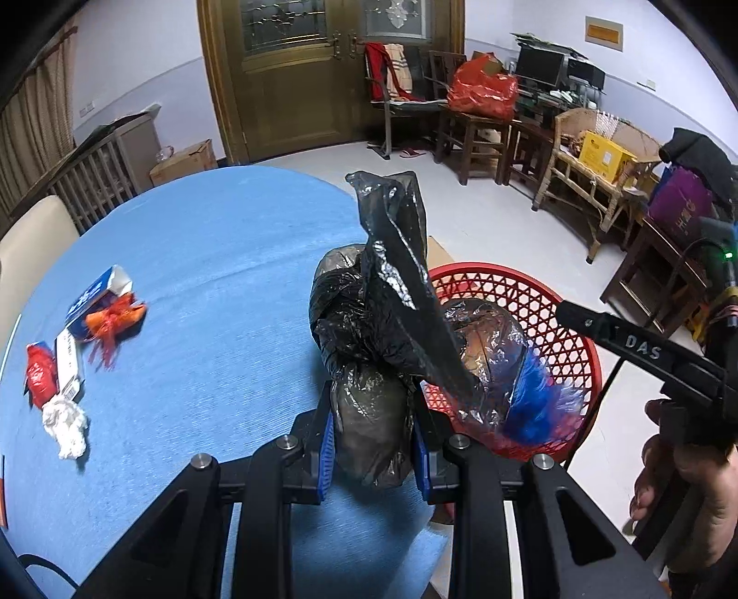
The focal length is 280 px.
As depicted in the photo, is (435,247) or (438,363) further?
(435,247)

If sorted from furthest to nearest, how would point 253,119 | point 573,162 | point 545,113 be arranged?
point 253,119, point 545,113, point 573,162

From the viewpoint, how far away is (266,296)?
0.230 meters

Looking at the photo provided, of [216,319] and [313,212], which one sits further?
[313,212]

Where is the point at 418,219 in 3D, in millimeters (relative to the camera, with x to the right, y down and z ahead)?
(17, -33, 93)

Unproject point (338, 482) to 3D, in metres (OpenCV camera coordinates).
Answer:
(-0.016, 0.092, 0.136)

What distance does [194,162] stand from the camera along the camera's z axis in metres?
1.517

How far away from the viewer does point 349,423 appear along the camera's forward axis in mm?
95

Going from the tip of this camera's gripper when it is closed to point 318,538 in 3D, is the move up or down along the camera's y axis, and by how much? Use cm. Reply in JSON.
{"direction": "down", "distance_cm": 8.5}

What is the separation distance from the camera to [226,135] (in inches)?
70.77

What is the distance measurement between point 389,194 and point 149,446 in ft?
0.736

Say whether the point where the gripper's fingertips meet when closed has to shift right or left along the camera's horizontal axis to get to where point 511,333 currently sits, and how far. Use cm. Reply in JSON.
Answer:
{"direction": "right", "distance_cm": 5.5}

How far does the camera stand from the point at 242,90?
1.586 metres

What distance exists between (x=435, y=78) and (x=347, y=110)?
0.842 m

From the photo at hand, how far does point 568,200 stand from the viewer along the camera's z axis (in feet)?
4.350

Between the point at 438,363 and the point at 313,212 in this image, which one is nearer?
the point at 438,363

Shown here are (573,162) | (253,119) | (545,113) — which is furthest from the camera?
(253,119)

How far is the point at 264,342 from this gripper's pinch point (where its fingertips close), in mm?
105

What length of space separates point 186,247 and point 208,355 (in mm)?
184

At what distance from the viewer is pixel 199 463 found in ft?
0.199

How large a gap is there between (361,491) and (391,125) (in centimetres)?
267.9

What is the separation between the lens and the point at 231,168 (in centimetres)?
46.4

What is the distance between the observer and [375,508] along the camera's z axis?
4.98 inches

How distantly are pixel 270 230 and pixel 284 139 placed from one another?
237.5 centimetres

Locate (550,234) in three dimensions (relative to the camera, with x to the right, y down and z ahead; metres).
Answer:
(1.017, -0.449, 1.293)

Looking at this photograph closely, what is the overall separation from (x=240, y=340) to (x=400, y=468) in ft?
0.523

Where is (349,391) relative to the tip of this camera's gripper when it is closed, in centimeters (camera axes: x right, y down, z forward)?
(-0.6, -0.8, -3.2)
